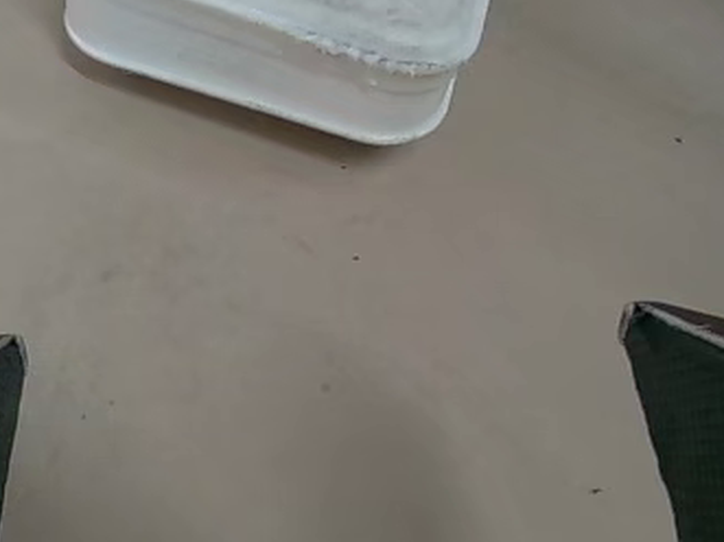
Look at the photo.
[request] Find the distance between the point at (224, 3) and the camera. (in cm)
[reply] 15.5 centimetres
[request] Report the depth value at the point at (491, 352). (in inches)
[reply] 6.0 inches
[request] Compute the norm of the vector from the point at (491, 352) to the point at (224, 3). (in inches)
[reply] 3.1 inches
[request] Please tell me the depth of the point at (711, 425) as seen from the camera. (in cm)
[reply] 8.7 centimetres
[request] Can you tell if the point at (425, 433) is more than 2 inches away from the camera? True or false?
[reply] true
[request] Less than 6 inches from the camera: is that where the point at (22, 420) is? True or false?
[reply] true
